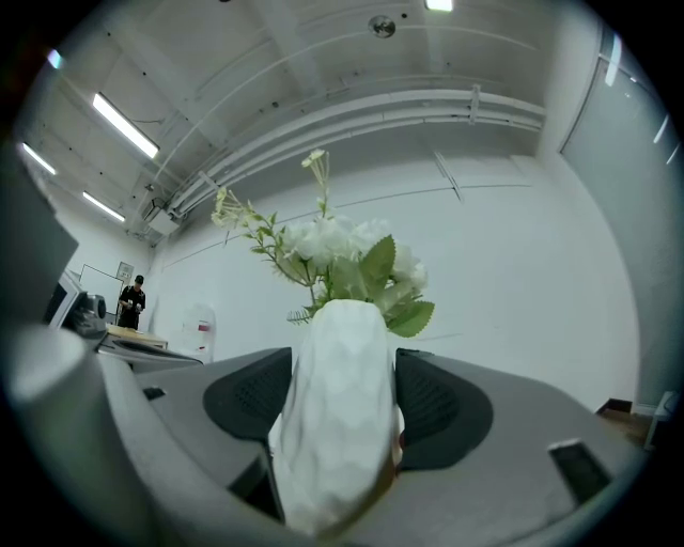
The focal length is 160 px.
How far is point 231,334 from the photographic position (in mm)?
1462

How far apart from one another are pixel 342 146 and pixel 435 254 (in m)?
2.037

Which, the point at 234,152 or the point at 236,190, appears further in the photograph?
the point at 236,190

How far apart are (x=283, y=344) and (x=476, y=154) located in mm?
2938

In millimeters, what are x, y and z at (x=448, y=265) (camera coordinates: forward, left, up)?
(1077, -786, 45)

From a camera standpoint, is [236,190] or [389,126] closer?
[389,126]

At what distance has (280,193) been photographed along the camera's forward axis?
204.5 centimetres

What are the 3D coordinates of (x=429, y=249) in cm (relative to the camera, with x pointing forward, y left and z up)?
(116.7, -67.5, 17.2)

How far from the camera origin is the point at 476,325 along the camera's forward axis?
2.854ft

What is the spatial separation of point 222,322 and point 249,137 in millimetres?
2294

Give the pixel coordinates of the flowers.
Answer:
[337,250]

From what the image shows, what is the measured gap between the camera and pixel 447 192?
1293 mm

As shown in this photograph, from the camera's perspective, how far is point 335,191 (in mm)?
1719

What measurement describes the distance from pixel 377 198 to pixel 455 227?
30.30 inches

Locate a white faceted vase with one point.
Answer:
(335,411)

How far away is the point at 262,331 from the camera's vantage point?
1.355 metres

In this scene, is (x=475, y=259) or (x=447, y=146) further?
(x=447, y=146)

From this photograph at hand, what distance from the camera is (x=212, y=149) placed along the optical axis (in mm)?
1648

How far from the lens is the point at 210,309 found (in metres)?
1.694
